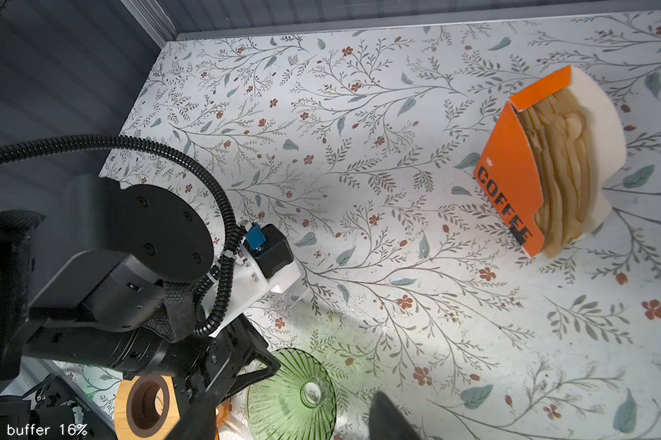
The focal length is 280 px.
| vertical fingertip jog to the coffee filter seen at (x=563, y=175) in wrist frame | Up: 2.9 centimeters. |
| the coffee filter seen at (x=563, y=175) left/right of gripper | Right. |
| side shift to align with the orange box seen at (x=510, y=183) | Right: 21.8 centimeters. |
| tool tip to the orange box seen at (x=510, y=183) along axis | 21.1 centimeters. |
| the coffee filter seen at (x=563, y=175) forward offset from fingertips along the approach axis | 17.9 centimeters. |
